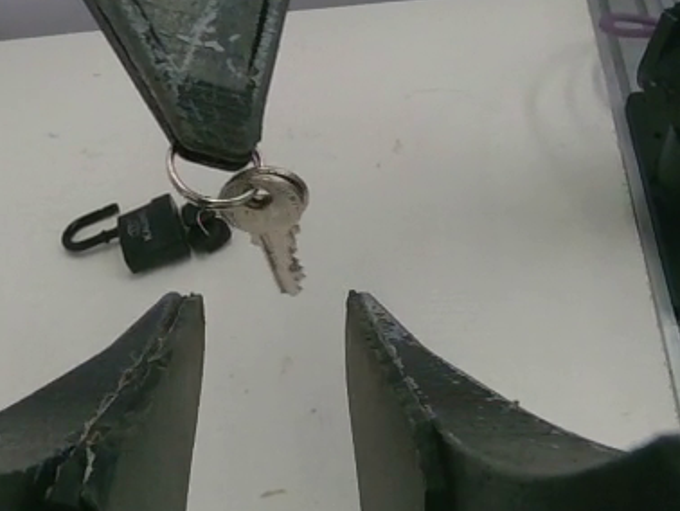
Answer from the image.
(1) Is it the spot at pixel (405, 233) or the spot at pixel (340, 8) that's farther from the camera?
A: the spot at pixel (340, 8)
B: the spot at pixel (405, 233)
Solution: A
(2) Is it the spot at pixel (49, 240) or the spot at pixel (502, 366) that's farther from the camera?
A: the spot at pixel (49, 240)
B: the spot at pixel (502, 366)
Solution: A
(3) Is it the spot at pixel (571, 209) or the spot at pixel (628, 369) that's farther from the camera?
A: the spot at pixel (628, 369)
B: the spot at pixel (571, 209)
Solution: B
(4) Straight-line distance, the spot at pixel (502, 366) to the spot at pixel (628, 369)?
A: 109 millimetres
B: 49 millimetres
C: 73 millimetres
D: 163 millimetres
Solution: C
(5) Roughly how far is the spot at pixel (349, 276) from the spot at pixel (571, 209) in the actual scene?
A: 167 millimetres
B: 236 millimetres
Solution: A
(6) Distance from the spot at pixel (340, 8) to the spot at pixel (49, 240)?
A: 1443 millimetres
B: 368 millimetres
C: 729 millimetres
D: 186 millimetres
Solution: B
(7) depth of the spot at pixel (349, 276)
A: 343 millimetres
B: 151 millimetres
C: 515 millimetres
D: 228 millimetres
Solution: C
